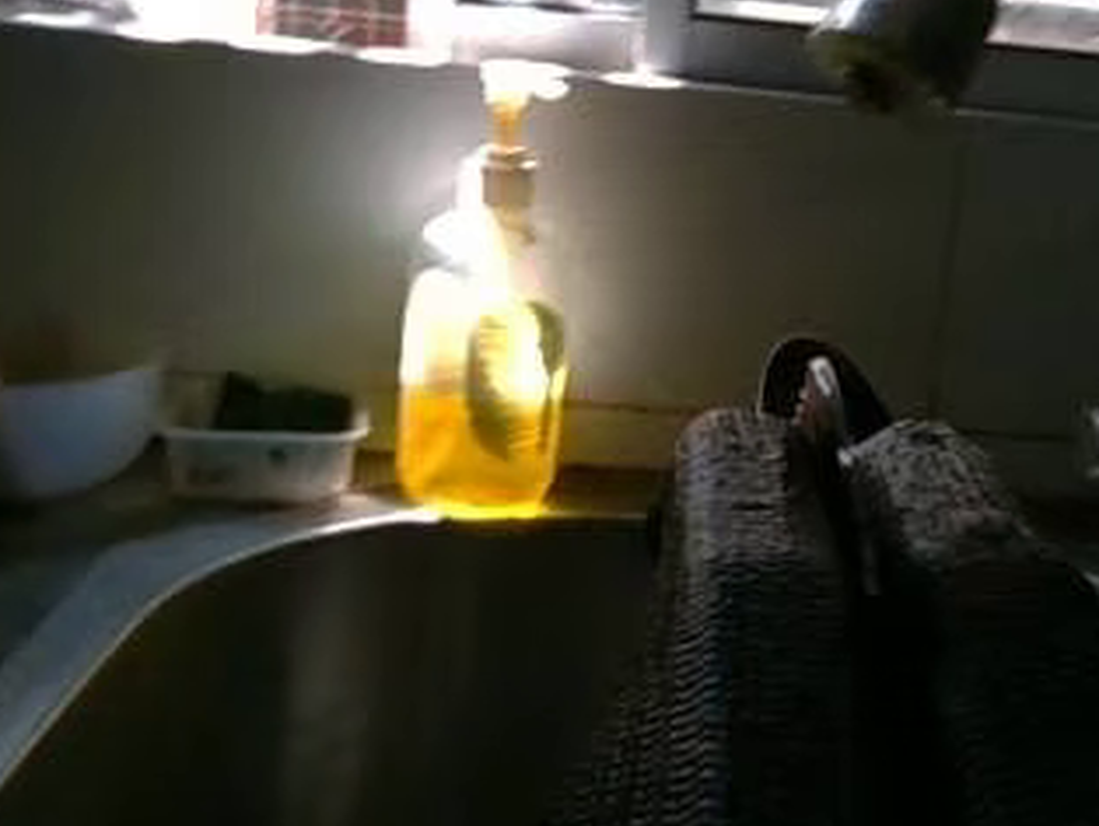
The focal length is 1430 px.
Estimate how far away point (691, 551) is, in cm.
8.0
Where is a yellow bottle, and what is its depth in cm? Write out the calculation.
Position in the image: (481, 334)
Edge pixels: (475, 516), (498, 65)
Size in the image = sqrt((498 - 475)**2 + (516 - 65)**2) = 452 px
True size ~ 20.7 cm
Depth = focal length * true size / size in the image = 1430 * 20.7 / 452 = 65.5 cm
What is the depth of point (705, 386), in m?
0.71
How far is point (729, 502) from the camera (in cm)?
8.6
